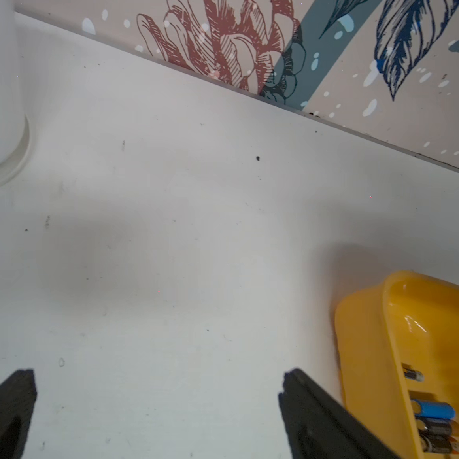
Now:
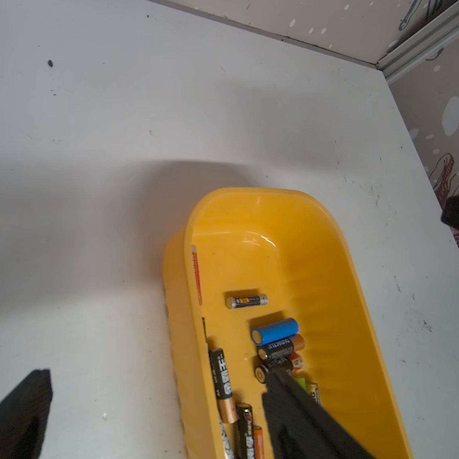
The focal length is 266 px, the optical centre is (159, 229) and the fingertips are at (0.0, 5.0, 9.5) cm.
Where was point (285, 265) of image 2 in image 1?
[436, 352]
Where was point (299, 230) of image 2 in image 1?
[455, 324]
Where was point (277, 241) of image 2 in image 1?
[428, 328]
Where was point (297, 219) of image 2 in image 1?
[456, 315]
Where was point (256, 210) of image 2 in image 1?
[418, 295]
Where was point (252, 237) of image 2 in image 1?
[409, 319]
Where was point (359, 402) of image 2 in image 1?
out of view
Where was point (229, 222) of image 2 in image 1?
[394, 301]
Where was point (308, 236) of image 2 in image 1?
out of view
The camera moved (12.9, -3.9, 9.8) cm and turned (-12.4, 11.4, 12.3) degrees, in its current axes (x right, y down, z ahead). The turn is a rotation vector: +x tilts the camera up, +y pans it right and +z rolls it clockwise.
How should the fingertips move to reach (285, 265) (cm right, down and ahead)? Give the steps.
In image 1: (436, 352)
Lens distortion: small
With the camera's turn undone = (436, 352) rotated by (12.4, -11.4, -12.3) degrees = (344, 231)
Disparity in x = 344 − 285 = 59 px
Pixels from centre = 344 − 159 = 185 px
Depth = (focal length × move right − pixels from centre × move ahead) / disparity = (266 × 12.9 − 185 × 9.8) / 59 = (3431.4 − 1813) / 59 = 1618.4 / 59 = 27.4 cm
Right of the camera ≈ 13.0 cm
Down from the camera ≈ 3.5 cm
Offset = (right, down, depth) − fingertips = (13.0, 3.5, 27.4) − (0.0, 5.0, 9.5) = (13.0, -1.5, 17.9) cm
Between the fingers? no
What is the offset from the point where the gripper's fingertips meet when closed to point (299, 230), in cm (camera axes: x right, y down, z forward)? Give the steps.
In image 1: (455, 324)
Lens distortion: small
With the camera's turn undone = (455, 324) rotated by (12.4, -11.4, -12.3) degrees = (357, 206)
Disparity in x = 357 − 299 = 58 px
Pixels from centre = 357 − 159 = 198 px
Depth = (focal length × move right − pixels from centre × move ahead) / disparity = (266 × 12.9 − 198 × 9.8) / 58 = (3431.4 − 1940.4) / 58 = 1491 / 58 = 25.7 cm
Right of the camera = (x − centre x) × depth / focal length = (299 − 159) × 25.7 / 266 = 13.5 cm
Down from the camera = (y − centre y) × depth / focal length = (230 − 229) × 25.7 / 266 = 0.1 cm
Offset = (right, down, depth) − fingertips = (13.5, 0.1, 25.7) − (0.0, 5.0, 9.5) = (13.5, -4.9, 16.2) cm
Between the fingers? no
